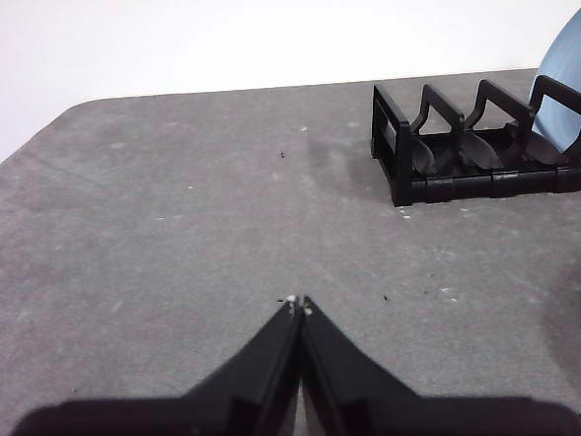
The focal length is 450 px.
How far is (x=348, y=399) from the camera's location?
0.251 feet

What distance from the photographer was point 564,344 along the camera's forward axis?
262 mm

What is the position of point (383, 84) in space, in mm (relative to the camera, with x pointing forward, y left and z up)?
(709, -147, 212)

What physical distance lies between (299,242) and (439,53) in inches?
19.95

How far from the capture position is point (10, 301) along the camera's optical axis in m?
0.326

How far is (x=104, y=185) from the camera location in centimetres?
46.7

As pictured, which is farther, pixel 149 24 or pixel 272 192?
pixel 149 24

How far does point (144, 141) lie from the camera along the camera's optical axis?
56.3cm

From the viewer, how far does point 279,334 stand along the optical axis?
0.104m

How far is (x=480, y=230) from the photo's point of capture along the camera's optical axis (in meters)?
0.362

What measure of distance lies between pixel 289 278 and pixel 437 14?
1.810 ft

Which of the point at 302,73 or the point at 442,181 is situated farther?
the point at 302,73

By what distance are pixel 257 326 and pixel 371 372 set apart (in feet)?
0.688

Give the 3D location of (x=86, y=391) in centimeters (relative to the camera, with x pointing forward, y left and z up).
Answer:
(25.7, 11.6, -9.8)

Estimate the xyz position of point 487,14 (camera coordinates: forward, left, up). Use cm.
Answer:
(68.8, -30.3, 31.3)

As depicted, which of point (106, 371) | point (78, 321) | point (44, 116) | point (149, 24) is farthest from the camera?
point (44, 116)

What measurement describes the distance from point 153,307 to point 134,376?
0.186ft

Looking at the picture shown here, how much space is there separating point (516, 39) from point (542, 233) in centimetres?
48.8

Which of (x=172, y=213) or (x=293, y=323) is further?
(x=172, y=213)

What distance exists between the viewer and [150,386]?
10.11 inches

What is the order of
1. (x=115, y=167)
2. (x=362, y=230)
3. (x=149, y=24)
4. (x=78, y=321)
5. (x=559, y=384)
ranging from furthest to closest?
(x=149, y=24) > (x=115, y=167) > (x=362, y=230) > (x=78, y=321) > (x=559, y=384)

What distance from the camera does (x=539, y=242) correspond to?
34.5 centimetres

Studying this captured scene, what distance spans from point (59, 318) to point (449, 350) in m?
0.255
